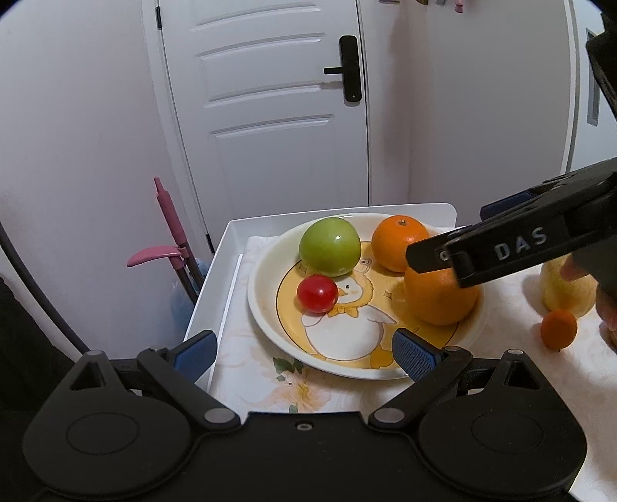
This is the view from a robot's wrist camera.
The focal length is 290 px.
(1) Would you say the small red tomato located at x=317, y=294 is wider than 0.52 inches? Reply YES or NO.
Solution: YES
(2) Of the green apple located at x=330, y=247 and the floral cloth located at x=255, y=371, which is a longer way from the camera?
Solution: the green apple
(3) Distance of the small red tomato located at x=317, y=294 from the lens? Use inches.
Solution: 8.7 inches
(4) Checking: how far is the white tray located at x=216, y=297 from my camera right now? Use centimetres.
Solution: 23.1 centimetres
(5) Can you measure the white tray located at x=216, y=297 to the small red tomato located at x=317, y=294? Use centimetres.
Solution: 8.4 centimetres
